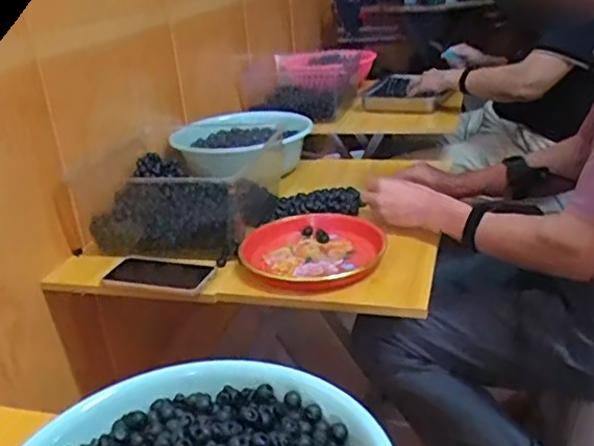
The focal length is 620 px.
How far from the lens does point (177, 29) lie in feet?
4.329

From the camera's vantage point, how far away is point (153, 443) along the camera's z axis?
0.496 m

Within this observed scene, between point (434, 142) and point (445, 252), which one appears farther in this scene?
point (434, 142)

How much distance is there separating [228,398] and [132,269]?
46.9 cm

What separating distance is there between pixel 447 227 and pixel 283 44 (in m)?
1.175

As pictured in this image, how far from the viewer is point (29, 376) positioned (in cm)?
95.3

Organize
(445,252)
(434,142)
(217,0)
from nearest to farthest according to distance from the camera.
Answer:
(445,252) → (217,0) → (434,142)

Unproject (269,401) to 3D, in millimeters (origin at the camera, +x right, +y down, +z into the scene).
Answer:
(-25, 159, 552)

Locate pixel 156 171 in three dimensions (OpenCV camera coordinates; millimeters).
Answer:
(-262, -96, 1157)

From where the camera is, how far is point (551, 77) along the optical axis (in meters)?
1.380

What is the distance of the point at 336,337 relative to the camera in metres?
1.312

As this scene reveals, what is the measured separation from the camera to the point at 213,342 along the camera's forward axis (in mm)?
1138

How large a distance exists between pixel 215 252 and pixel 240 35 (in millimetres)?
827

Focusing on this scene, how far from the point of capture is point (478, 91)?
1496 millimetres

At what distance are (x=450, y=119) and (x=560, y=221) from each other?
0.892 metres

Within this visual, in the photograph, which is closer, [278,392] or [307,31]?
[278,392]

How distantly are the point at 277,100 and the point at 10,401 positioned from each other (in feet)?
3.493

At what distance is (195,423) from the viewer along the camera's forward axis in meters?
0.520

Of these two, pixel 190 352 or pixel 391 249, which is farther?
pixel 190 352

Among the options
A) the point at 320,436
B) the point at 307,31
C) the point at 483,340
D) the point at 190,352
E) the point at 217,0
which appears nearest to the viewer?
the point at 320,436

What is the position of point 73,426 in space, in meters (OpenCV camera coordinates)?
(-0.192, 0.175, 0.533)

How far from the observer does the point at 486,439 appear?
985mm

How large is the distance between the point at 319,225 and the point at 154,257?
271 mm
